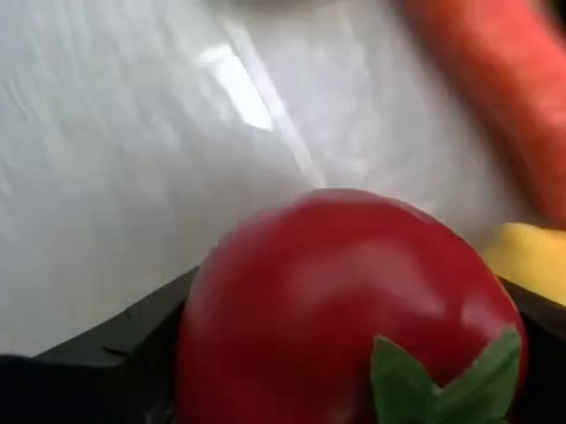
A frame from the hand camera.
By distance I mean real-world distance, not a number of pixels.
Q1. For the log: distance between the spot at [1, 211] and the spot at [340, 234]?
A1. around 123 millimetres

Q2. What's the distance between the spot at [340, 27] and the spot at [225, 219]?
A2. around 84 millimetres

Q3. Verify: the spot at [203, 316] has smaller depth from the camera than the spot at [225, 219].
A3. yes

